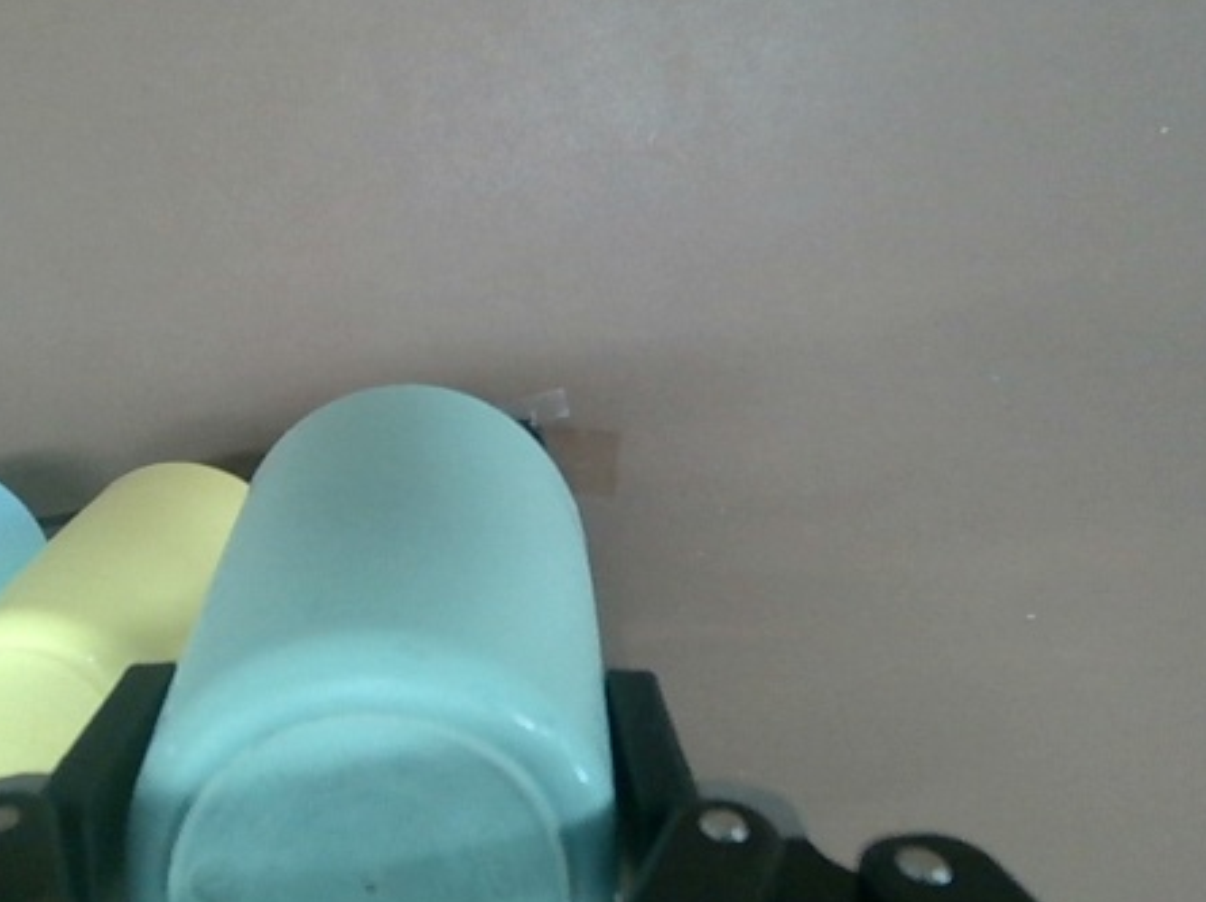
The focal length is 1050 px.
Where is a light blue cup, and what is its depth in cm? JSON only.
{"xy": [372, 792], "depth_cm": 11.1}
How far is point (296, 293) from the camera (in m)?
0.372
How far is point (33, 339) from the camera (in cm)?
37.7
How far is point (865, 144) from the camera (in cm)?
36.0
